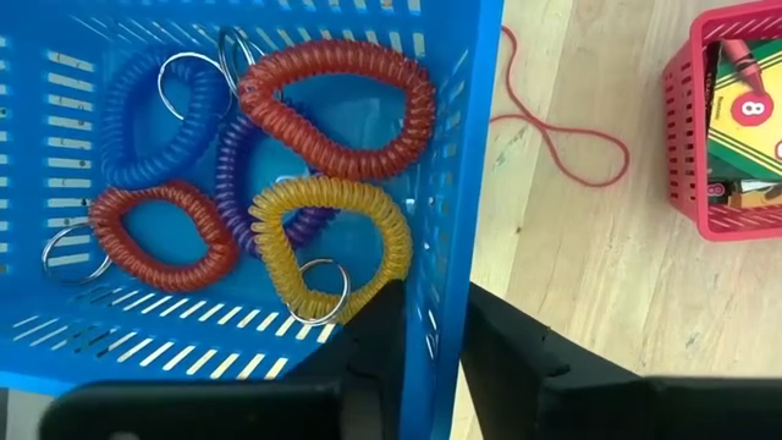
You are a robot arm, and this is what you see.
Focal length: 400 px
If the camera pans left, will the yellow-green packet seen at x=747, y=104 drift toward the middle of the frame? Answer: No.
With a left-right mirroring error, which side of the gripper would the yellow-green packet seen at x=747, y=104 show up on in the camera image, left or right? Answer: Left.
